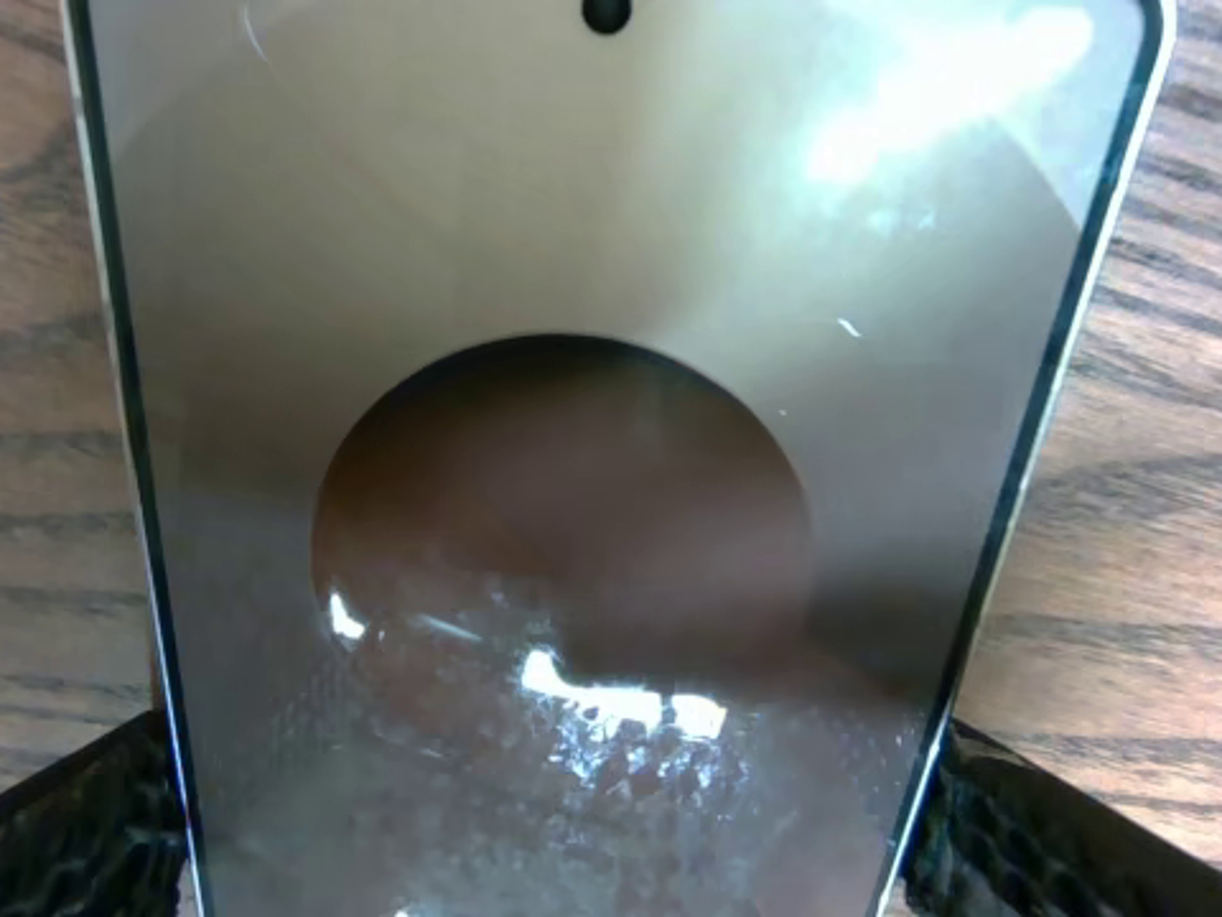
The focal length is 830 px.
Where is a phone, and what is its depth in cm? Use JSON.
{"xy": [599, 278], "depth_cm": 6.9}
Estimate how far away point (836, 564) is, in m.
0.079
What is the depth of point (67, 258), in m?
0.074
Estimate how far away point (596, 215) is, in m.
0.067
